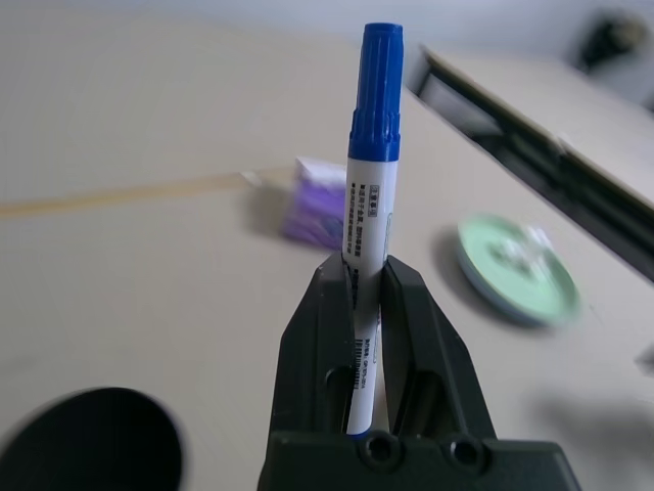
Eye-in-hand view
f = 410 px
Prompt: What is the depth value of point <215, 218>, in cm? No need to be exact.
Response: Estimated at 45 cm.

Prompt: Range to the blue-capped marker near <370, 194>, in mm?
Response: About 115 mm from the camera.

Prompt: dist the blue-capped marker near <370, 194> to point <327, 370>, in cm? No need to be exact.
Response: Close to 5 cm.

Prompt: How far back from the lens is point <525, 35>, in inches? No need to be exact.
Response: Close to 58 in.

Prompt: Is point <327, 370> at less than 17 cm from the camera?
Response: yes

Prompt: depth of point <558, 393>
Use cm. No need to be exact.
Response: Its depth is about 43 cm.

